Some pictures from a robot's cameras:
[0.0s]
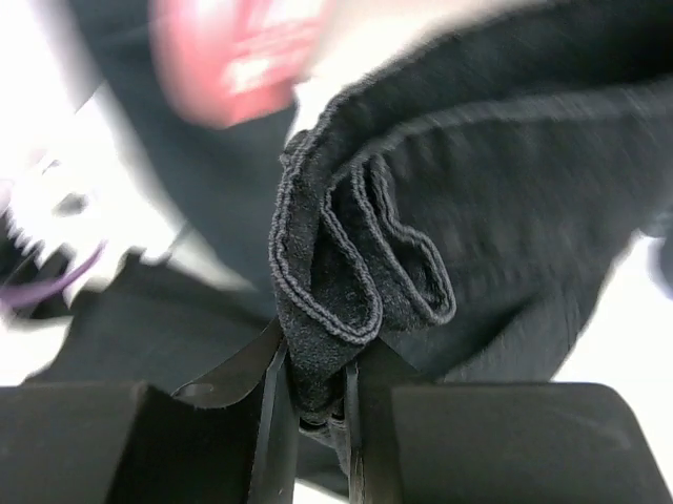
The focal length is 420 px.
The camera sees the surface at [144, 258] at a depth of 58.9 centimeters.
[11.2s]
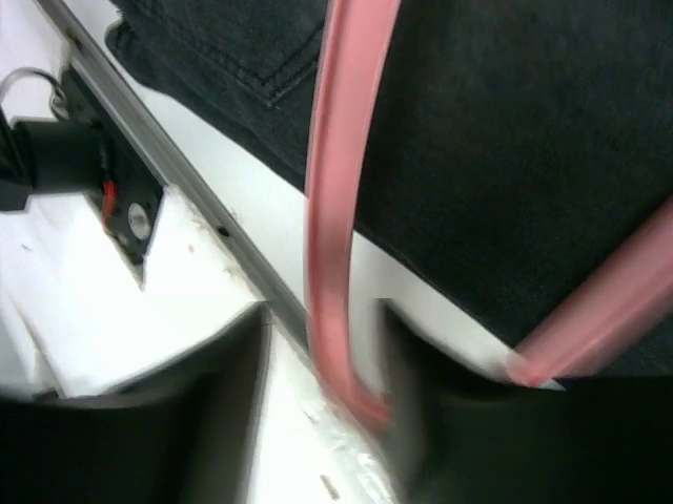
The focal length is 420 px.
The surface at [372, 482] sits 23.2 centimeters from the camera.
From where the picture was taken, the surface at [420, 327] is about 19.4 centimeters away.
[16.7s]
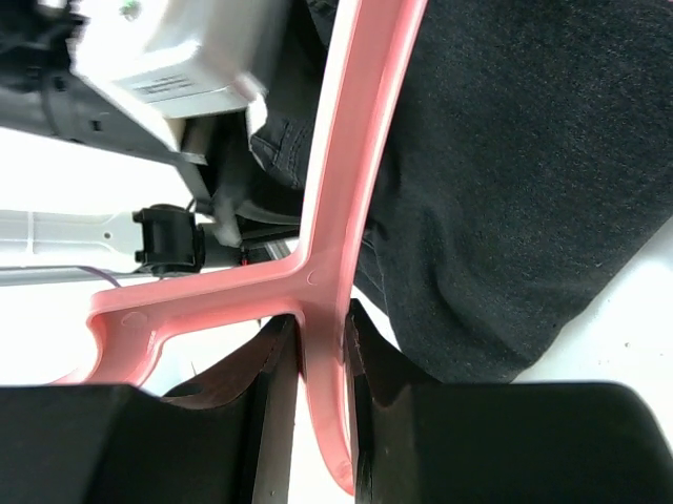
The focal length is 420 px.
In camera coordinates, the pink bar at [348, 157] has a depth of 10.9 centimeters.
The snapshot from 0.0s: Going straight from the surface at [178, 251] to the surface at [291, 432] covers 53.9 centimeters.
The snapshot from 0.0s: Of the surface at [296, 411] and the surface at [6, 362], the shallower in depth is the surface at [296, 411].
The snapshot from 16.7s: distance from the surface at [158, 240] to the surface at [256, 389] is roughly 46.5 centimeters
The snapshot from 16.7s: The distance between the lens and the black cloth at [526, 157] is 17.9 centimeters.
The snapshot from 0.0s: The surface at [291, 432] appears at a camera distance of 10.0 centimeters.
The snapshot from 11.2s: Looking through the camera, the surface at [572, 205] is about 11.4 centimeters away.
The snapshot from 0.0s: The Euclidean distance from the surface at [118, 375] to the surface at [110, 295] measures 12.2 centimeters.
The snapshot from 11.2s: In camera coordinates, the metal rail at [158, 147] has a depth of 31.4 centimeters.
